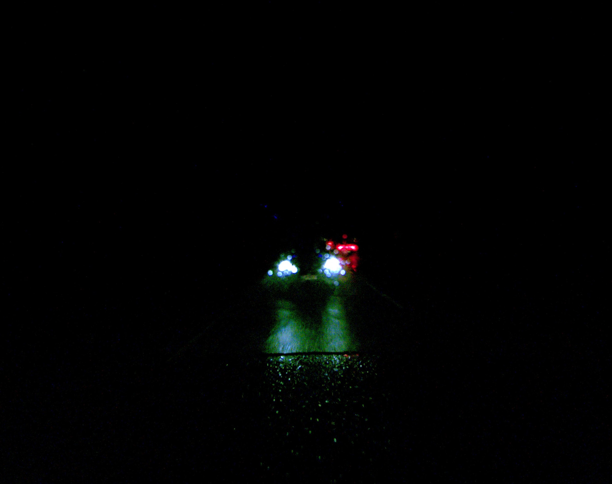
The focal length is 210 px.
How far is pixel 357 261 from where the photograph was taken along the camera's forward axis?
1652 cm

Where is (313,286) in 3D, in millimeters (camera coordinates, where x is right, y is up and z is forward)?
(193, -1246, 6398)

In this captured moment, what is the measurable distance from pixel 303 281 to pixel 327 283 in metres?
0.72

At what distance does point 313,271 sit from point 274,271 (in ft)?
18.4

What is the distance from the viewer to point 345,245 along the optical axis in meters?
20.2

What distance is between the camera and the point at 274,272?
11.1m

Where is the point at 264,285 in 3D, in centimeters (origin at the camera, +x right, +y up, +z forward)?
(-170, -161, 851)

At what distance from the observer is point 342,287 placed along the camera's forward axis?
7.62m

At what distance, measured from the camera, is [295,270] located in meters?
6.41

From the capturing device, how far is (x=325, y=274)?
6385mm

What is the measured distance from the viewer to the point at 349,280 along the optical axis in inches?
352

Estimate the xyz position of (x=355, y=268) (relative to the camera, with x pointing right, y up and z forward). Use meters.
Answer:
(2.83, -1.43, 12.61)

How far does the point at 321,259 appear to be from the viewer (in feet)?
23.5

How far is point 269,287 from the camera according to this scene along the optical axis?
814cm
